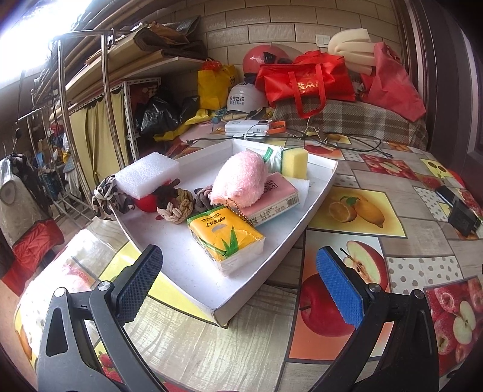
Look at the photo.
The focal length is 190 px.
<question>If the yellow sponge tows the white foam block at (146, 174) behind it, which way is the pair heading in the image, left or right?</question>
<answer>right</answer>
<question>Would it be correct to say the yellow sponge sits farther from the lens than the pink plush toy?</question>
<answer>yes</answer>
<question>Would a rightward swipe starting at the pink plush toy, as seen by the camera, head toward the white foam block at (146, 174)?</question>
<answer>no</answer>
<question>Which direction should the yellow sponge be pushed, away from the camera or toward the camera, so it ends up the same distance from the lens as the pink plush toy?</question>
<answer>toward the camera</answer>
